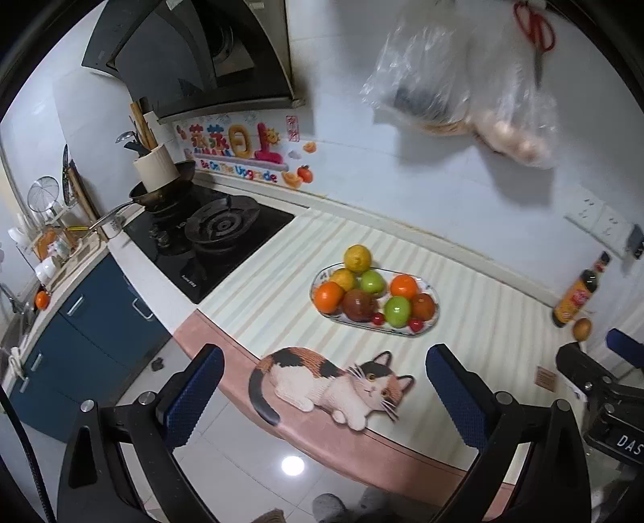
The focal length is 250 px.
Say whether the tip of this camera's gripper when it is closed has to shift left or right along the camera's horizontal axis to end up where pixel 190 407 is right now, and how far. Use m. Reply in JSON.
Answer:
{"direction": "left", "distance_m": 0.051}

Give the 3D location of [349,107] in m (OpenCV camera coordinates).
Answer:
(0.062, -0.397, 0.492)

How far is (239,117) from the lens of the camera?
2.245 ft

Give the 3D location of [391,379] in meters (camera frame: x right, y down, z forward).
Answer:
(0.125, 0.198, 0.417)

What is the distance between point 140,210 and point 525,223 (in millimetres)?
1450

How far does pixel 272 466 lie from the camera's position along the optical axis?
0.87 meters

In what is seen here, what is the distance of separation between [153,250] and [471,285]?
98.3 cm

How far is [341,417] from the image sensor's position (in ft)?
1.23

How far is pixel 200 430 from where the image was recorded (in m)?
0.97

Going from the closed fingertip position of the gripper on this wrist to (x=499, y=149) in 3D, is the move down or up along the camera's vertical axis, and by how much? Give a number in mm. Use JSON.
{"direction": "up", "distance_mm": 249}

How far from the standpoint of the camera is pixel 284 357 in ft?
1.51

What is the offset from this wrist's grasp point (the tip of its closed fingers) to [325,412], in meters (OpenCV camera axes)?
(0.003, 0.209, 0.254)

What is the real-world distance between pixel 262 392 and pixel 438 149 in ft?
2.02

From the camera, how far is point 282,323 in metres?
0.51

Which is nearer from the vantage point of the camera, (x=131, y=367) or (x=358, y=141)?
(x=358, y=141)

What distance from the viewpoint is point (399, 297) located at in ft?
1.54

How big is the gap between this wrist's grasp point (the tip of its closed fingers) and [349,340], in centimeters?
36.5

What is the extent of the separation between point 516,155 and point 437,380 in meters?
0.41

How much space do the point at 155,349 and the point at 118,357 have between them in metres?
0.28

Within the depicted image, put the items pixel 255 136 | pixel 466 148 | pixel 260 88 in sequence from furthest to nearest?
pixel 255 136
pixel 260 88
pixel 466 148

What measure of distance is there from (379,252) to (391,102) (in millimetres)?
387

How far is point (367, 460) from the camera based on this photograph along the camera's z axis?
32.0 centimetres

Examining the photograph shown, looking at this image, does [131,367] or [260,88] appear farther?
[131,367]

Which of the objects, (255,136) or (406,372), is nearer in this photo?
(406,372)

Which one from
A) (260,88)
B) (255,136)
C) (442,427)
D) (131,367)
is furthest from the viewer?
(131,367)

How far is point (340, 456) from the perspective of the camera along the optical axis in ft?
1.08

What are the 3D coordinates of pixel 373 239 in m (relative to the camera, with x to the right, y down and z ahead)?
(0.139, -0.093, 0.675)
